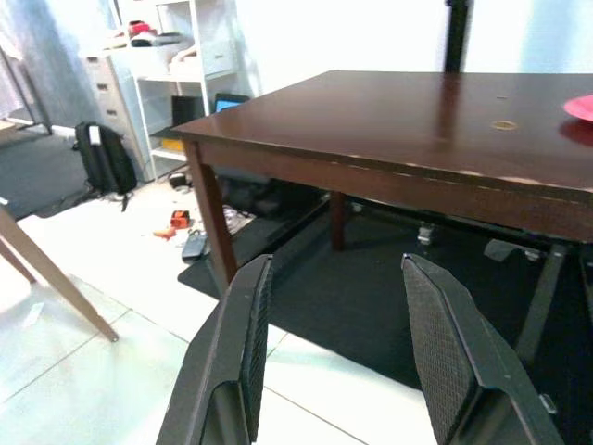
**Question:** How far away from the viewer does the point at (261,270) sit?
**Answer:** 9.6 centimeters.

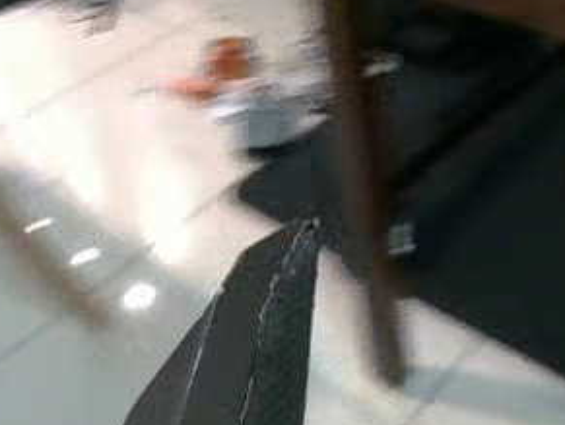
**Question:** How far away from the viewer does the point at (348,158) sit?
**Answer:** 73.6 centimeters.

